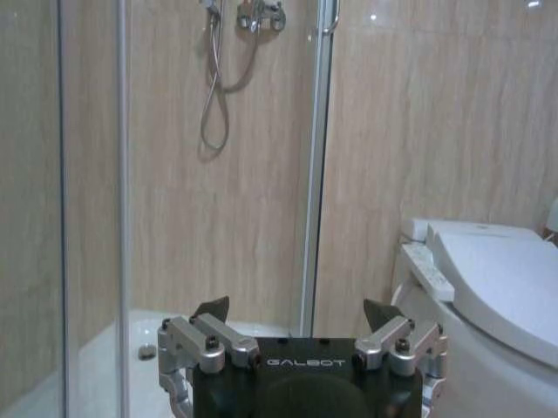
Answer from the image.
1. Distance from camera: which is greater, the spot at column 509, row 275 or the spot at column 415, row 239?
The spot at column 415, row 239.
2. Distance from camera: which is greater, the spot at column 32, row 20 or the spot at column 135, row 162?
The spot at column 135, row 162.
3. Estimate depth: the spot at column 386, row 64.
123 cm.
